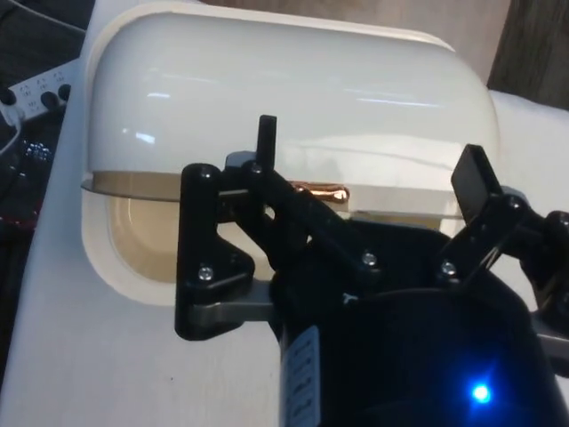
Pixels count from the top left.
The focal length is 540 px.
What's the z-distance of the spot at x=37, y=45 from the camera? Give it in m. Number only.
1.353

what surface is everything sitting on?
It's on a table or bench with a white covering.

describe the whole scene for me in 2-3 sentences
A black two-fingered gripper with a lit blue LED is in the foreground, above a rounded cream container that looks like a bread bin. Its curved lid is partly open and has a copper-coloured handle. The container is on a white surface, with a white power strip and dark floor off to the left.

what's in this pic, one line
A black robot gripper hovers over a cream-coloured box with a curved, partly open lid and a shiny copper handle.

